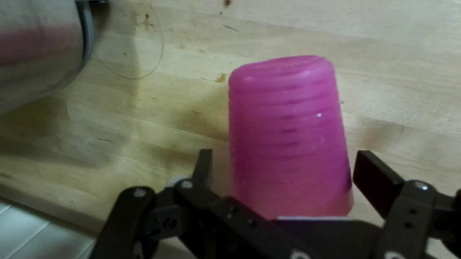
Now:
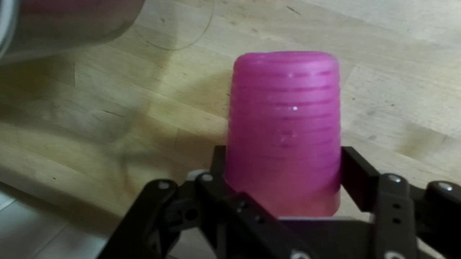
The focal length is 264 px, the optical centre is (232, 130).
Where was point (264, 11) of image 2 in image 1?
[205, 33]
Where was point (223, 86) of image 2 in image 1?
[187, 105]
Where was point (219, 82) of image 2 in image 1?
[183, 101]
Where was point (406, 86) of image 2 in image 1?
[351, 82]
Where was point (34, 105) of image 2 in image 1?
[43, 141]
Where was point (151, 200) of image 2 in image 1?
on the gripper
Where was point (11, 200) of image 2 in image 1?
[47, 223]
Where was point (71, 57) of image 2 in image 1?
[62, 96]
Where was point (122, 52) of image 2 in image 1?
[100, 86]
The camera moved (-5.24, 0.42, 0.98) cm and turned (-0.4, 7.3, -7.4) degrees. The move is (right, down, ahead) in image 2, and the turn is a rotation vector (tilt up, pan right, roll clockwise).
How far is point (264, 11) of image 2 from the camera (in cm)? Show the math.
Match in image 1: (205, 33)
Lens distortion: small
Without the rotation = (205, 33) rotated by (0.4, -7.3, 7.4) degrees = (184, 24)
Disparity in x = 184 − 264 = -80 px
Pixels from centre = 184 − 232 = -48 px
Depth = (focal length × move right − pixels from centre × move ahead) ÷ disparity = (264 × (-5.24) − (-48) × 0.98) ÷ (-80) = (-1383.36 − (-47.04)) ÷ (-80) = -1336.32 ÷ (-80) = 16.7 cm
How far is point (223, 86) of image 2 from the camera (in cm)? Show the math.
Match in image 1: (187, 105)
Lens distortion: small
Without the rotation = (187, 105) rotated by (0.4, -7.3, 7.4) degrees = (155, 94)
Disparity in x = 155 − 223 = -68 px
Pixels from centre = 155 − 232 = -77 px
Depth = (focal length × move right − pixels from centre × move ahead) ÷ disparity = (264 × (-5.24) − (-77) × 0.98) ÷ (-68) = (-1383.36 − (-75.46)) ÷ (-68) = -1307.9 ÷ (-68) = 19.2 cm
